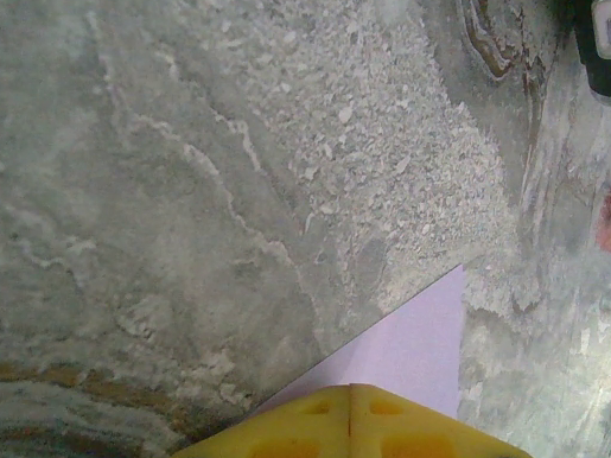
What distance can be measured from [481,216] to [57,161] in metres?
0.118

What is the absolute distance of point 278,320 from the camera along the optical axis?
0.082m

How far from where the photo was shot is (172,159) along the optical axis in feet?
0.204

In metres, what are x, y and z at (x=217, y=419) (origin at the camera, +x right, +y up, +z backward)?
(-0.014, -0.031, -0.075)

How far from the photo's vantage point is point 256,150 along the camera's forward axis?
0.236ft

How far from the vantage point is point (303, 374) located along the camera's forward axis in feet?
0.292

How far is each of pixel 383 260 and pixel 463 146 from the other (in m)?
0.043

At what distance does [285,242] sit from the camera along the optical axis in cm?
8.0

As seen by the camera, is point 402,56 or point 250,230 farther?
point 402,56

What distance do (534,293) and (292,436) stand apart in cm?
16.0

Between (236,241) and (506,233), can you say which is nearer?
(236,241)

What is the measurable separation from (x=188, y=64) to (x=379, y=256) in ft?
0.189

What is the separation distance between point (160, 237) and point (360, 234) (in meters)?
0.044

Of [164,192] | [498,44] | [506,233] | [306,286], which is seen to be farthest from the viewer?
[506,233]

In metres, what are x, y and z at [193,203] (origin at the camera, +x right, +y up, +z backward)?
(-0.015, 0.004, -0.066)

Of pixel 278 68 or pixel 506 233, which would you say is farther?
pixel 506 233

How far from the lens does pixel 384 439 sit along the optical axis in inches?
2.72

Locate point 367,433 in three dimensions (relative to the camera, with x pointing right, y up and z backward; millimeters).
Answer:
(9, -31, -69)

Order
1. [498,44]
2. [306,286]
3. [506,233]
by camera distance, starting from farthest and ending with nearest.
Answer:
[506,233] → [498,44] → [306,286]

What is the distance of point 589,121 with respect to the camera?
0.717 ft

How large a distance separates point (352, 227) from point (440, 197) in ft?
0.119

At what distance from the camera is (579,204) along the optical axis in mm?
229

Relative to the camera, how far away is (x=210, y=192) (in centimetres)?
6.7
